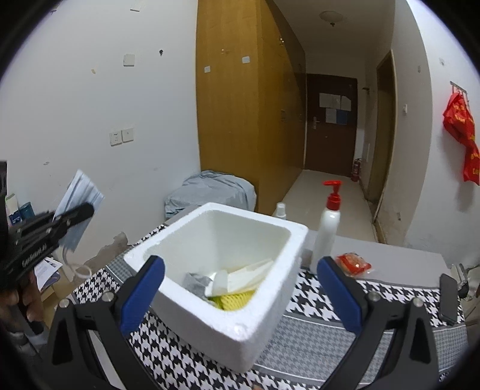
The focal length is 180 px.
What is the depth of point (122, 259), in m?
0.394
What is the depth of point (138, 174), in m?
1.116
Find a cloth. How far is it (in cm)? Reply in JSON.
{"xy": [204, 187], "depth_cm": 145.6}
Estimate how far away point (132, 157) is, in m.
1.043
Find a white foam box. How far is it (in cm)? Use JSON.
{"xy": [217, 237], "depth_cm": 31.1}
